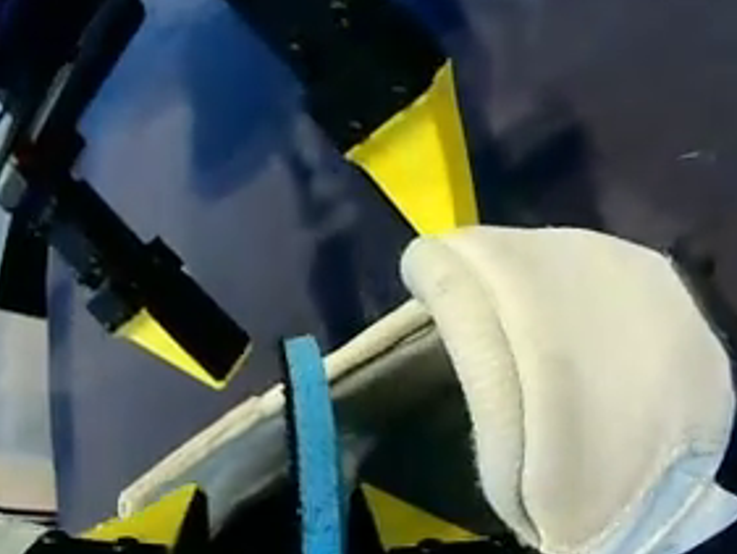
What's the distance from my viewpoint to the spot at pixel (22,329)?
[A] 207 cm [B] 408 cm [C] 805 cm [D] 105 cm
A
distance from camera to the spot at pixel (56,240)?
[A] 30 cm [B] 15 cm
B
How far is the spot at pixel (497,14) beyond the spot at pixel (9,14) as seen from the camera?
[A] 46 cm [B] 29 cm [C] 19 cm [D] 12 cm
D
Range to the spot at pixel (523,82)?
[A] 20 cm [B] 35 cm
A
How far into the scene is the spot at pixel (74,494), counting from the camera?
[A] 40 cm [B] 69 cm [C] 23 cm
A
